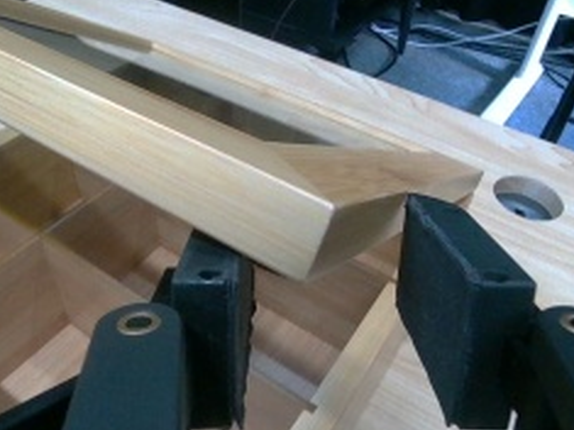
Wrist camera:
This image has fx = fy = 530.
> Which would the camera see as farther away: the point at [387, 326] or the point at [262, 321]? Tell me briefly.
The farther one is the point at [262, 321].
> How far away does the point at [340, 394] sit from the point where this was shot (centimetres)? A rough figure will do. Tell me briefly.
The point at [340, 394] sits about 19 cm away.
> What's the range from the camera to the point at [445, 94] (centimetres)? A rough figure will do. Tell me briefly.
Approximately 169 cm.
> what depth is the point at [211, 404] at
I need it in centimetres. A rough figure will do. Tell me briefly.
Roughly 8 cm.
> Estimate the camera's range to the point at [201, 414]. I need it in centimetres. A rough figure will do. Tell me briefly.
I'd say 8 cm.
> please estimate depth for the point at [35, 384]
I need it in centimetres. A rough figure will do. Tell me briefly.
The depth is 25 cm.
